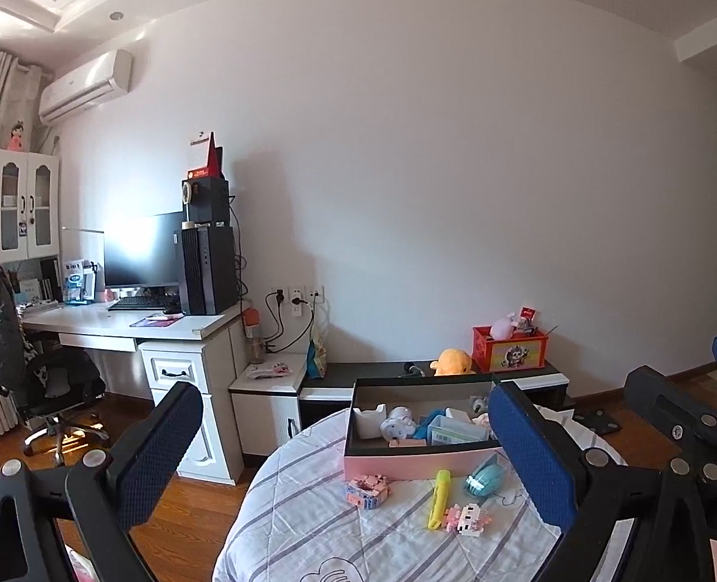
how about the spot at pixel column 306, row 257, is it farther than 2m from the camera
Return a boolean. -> False
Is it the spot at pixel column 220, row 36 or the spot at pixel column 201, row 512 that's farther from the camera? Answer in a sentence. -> Between the spot at pixel column 220, row 36 and the spot at pixel column 201, row 512, the more distant from the lens is the spot at pixel column 220, row 36.
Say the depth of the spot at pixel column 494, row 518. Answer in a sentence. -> The spot at pixel column 494, row 518 appears at a camera distance of 0.34m.
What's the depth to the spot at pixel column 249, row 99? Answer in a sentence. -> Relative to the camera, the spot at pixel column 249, row 99 sits at a depth of 1.53m.
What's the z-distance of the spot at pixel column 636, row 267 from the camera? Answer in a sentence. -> The depth of the spot at pixel column 636, row 267 is 1.58m.
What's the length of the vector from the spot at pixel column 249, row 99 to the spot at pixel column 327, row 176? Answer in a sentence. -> distance from the spot at pixel column 249, row 99 to the spot at pixel column 327, row 176 is roughly 0.61m
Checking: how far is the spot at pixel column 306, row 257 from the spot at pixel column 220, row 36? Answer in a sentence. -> The spot at pixel column 306, row 257 and the spot at pixel column 220, row 36 sit about 1.42m from each other.
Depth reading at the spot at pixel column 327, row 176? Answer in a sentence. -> In camera coordinates, the spot at pixel column 327, row 176 has a depth of 1.58m.
